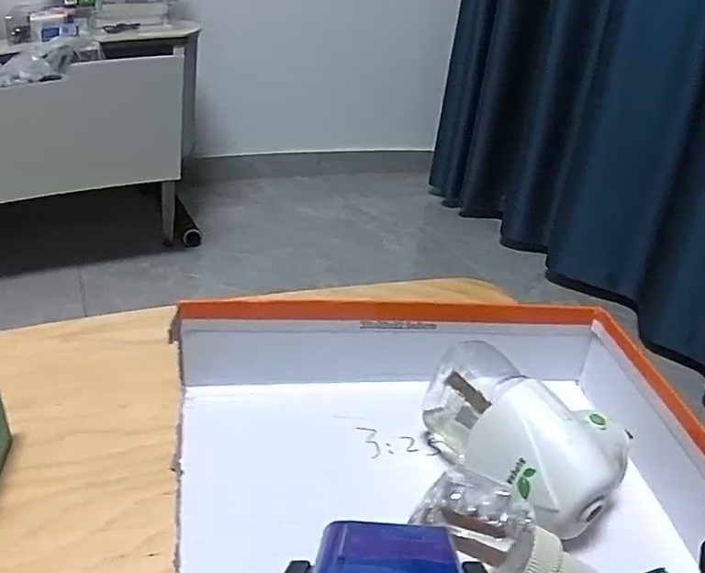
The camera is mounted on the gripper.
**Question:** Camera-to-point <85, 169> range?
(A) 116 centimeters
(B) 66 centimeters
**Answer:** (A)

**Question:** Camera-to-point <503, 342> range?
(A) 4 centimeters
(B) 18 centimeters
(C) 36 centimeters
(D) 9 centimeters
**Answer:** (C)

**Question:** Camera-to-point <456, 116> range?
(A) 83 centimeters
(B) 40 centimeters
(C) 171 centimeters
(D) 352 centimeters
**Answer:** (C)

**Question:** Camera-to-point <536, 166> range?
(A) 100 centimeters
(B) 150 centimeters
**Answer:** (B)

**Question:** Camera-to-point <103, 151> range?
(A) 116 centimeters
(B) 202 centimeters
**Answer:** (A)

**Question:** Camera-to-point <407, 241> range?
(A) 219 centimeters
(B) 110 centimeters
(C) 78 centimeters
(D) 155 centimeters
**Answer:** (D)

